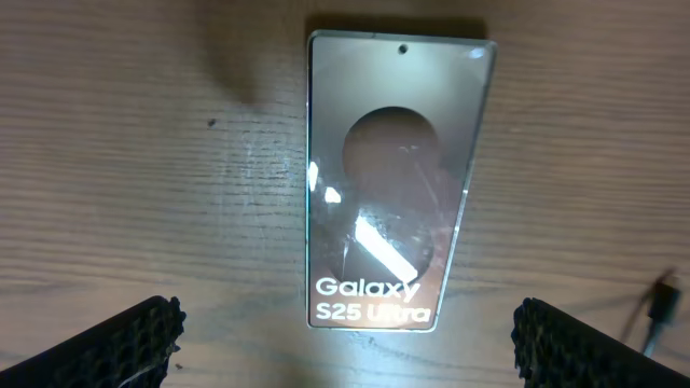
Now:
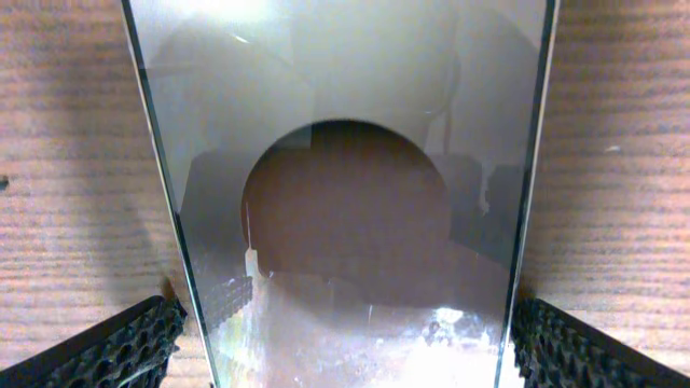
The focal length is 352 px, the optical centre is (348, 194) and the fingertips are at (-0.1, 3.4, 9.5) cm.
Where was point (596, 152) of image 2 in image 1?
[508, 131]
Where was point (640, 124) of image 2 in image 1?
[528, 120]
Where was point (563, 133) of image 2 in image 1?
[493, 121]
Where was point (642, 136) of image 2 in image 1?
[529, 125]
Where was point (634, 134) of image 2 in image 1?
[525, 124]
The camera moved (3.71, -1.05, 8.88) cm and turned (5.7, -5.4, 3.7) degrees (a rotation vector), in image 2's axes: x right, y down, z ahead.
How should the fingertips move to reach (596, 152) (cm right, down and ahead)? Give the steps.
In image 1: (508, 131)
Lens distortion: small
Without the rotation = (508, 131) rotated by (-5.7, 5.4, -3.7) degrees = (544, 153)
Disparity in x = 544 - 596 = -52 px
Pixels from centre = 544 - 348 = 196 px
Depth = (focal length * move right - pixels from centre * move ahead) / disparity = (352 * 3.71 - 196 * 8.88) / (-52) = (1305.92 - 1740.48) / (-52) = -434.56 / (-52) = 8.4 cm
Right of the camera = (x - centre x) * depth / focal length = (596 - 348) * 8.4 / 352 = 5.9 cm
Down from the camera = (y - centre y) * depth / focal length = (152 - 194) * 8.4 / 352 = -1.0 cm
Offset = (right, down, depth) - fingertips = (5.9, -1.0, 8.4) - (-0.1, 3.4, 9.5) = (6.0, -4.4, -1.1) cm
Is that point where the fingertips would close? no
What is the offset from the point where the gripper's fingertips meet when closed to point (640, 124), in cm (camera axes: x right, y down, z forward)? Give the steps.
In image 1: (528, 120)
Lens distortion: small
Without the rotation = (528, 120) rotated by (-5.7, 5.4, -3.7) degrees = (564, 140)
Disparity in x = 564 - 640 = -76 px
Pixels from centre = 564 - 348 = 216 px
Depth = (focal length * move right - pixels from centre * move ahead) / disparity = (352 * 3.71 - 216 * 8.88) / (-76) = (1305.92 - 1918.08) / (-76) = -612.16 / (-76) = 8.1 cm
Right of the camera = (x - centre x) * depth / focal length = (640 - 348) * 8.1 / 352 = 6.7 cm
Down from the camera = (y - centre y) * depth / focal length = (124 - 194) * 8.1 / 352 = -1.6 cm
Offset = (right, down, depth) - fingertips = (6.7, -1.6, 8.1) - (-0.1, 3.4, 9.5) = (6.8, -5.0, -1.4) cm
Is that point where the fingertips would close? no
